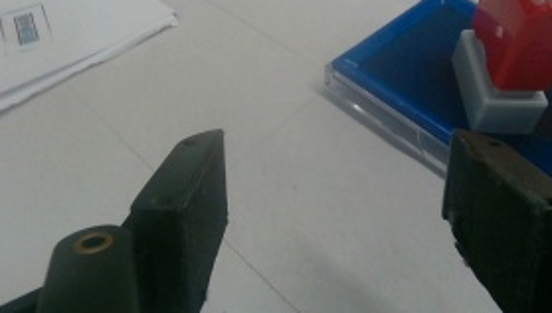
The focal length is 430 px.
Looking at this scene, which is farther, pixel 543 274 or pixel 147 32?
pixel 147 32

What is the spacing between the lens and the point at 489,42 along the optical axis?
0.507 ft

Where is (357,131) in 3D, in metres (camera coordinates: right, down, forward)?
(0.035, -0.011, 0.183)

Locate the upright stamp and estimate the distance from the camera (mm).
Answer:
(519,28), 134 mm

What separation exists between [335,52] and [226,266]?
4.70 inches

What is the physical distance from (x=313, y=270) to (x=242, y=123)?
72mm

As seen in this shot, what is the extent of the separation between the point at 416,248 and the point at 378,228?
0.048 ft

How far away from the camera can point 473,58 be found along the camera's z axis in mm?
163

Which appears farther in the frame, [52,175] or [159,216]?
[52,175]

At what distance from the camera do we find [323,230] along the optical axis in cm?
15.7

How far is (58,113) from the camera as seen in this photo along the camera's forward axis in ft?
0.65

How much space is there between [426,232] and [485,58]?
7.0 cm

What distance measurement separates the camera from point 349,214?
6.31 inches

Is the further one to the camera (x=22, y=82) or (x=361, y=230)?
(x=22, y=82)

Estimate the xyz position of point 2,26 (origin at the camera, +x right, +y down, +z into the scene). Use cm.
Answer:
(-14.9, -7.1, 23.8)

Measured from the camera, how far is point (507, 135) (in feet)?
0.52

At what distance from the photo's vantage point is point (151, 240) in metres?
0.07

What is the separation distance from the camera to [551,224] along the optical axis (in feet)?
0.21
